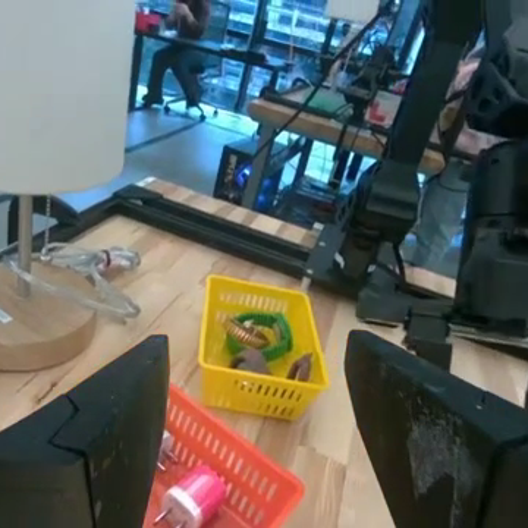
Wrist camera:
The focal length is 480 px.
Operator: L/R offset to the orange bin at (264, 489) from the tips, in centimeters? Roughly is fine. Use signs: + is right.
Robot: 2
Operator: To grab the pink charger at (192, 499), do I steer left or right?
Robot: left
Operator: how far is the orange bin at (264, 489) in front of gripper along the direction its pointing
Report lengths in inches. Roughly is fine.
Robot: 6
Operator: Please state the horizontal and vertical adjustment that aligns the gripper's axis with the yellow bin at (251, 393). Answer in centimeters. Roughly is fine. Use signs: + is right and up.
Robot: [2, -19]
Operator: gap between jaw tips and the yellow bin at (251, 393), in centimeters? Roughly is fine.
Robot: 32
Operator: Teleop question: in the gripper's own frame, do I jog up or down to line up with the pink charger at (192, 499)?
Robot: down
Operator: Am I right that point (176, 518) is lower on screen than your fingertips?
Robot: yes
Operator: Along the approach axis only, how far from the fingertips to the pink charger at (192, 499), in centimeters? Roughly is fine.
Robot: 14
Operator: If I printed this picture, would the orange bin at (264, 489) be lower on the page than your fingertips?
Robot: yes
